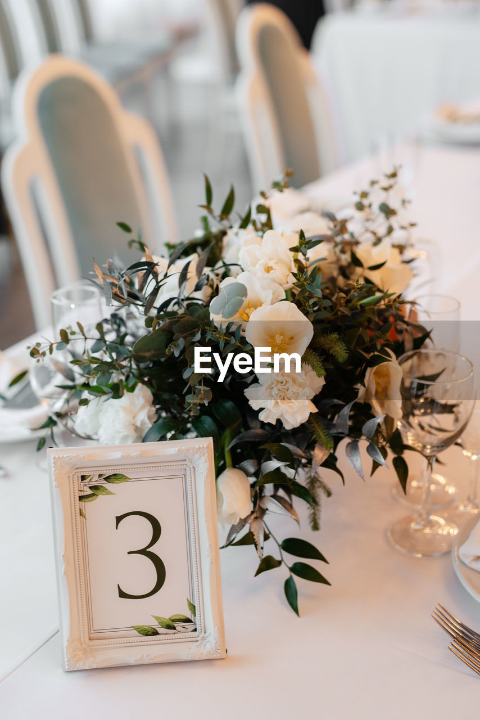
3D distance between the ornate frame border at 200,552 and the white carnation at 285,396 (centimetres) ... 17.7
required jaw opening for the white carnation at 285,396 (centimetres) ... 7.3
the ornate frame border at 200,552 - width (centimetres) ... 15.7
